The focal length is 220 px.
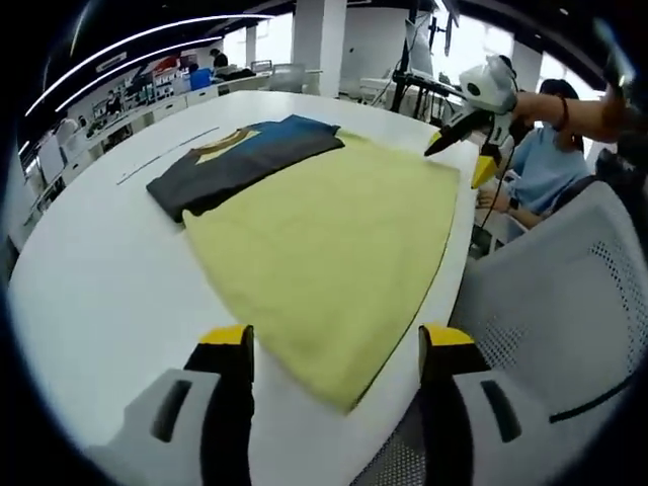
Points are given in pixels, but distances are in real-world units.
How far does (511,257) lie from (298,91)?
2.81 m

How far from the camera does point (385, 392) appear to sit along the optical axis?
0.11m

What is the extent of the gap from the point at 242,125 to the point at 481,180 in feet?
1.60

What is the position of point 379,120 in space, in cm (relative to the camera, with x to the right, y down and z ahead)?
(11.3, -29.3, 46.8)

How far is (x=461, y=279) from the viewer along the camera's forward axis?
0.17 metres

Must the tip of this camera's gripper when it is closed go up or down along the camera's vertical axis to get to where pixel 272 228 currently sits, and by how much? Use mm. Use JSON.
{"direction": "up", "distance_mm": 60}

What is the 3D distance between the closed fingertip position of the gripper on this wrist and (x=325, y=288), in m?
0.04

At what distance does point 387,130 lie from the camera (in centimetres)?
42.4

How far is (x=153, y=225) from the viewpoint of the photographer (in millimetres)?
194

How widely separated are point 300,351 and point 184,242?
159 millimetres

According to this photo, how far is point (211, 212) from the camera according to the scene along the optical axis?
8.09 inches

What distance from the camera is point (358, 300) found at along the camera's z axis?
15.4 cm

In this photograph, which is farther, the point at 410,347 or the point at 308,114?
the point at 308,114

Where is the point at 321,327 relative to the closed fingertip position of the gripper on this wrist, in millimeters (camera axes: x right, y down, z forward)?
(-6, 10, 13)

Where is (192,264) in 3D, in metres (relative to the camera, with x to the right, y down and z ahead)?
(-0.130, 0.024, 0.165)

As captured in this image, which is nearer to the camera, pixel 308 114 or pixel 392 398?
pixel 392 398

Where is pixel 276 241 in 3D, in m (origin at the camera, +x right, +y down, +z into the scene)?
(-0.051, 0.003, 0.187)

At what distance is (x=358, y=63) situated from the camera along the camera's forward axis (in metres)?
3.47

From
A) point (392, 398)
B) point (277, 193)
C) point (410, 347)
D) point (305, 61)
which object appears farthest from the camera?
point (305, 61)

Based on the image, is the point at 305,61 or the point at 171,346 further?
the point at 305,61

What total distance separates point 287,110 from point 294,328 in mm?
551

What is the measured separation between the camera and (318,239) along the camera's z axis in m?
0.19

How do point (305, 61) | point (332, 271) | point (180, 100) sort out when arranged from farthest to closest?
point (305, 61) > point (180, 100) > point (332, 271)

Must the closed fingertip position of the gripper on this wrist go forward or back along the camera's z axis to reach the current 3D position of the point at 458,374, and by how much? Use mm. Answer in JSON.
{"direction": "back", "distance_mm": 63}

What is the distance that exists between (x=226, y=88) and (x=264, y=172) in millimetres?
2752

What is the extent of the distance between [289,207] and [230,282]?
0.335 feet

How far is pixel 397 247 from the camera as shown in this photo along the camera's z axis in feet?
0.63
